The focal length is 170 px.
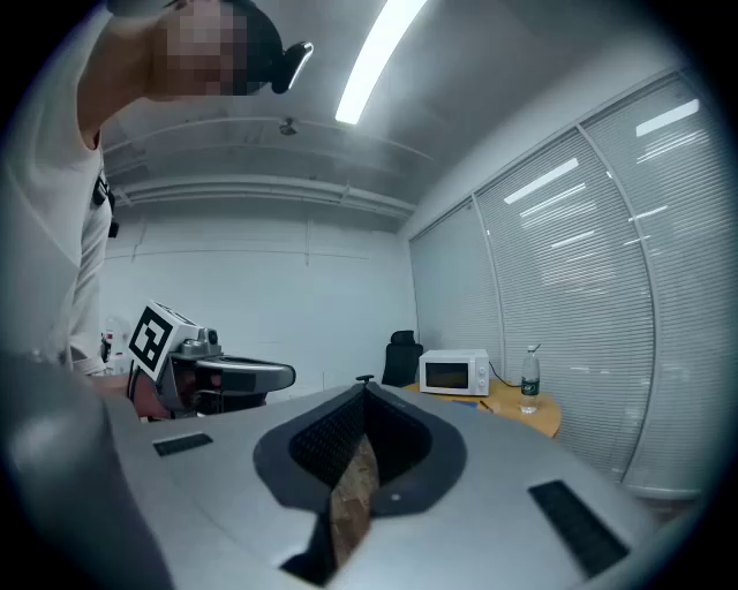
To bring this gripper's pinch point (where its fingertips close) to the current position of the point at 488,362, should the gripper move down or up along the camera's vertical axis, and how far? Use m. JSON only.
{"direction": "down", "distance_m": 0.326}

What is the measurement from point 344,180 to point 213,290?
2.107m

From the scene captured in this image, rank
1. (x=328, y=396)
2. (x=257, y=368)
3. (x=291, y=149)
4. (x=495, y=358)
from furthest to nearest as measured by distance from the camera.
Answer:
1. (x=291, y=149)
2. (x=495, y=358)
3. (x=257, y=368)
4. (x=328, y=396)

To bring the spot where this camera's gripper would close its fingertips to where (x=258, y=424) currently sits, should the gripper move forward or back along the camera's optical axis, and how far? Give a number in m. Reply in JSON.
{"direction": "back", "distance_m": 0.058}

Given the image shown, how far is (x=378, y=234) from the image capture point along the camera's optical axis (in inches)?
96.99

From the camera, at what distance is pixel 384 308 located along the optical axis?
2244 mm

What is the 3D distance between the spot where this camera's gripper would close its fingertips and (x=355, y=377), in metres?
2.046

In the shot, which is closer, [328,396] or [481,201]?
[328,396]

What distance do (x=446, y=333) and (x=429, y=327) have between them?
0.269m

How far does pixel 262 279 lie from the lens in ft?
5.897

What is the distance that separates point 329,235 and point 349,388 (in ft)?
7.607

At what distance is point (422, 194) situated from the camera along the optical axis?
6.621ft

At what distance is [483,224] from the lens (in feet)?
4.289

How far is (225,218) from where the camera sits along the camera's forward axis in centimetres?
172.2

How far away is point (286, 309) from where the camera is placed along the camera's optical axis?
1.838 m

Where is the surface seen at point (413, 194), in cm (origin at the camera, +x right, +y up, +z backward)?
(63.2, 143.5, -217.9)

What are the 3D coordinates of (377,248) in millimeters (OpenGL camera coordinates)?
(135, 687, -2403)

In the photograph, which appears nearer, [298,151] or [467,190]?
[467,190]

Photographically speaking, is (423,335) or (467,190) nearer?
(467,190)

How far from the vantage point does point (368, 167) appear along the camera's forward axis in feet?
6.620

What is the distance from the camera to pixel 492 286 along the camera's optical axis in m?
1.265

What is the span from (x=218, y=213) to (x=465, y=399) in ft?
10.204

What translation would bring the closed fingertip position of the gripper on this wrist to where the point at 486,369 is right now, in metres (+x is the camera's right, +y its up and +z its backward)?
(0.690, -0.367, -0.746)

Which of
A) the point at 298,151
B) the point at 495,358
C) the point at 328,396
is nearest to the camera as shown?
the point at 328,396

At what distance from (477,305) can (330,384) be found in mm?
1729

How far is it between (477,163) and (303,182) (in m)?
1.760

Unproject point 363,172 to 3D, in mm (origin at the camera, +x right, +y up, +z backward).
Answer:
(-59, 1747, -2130)
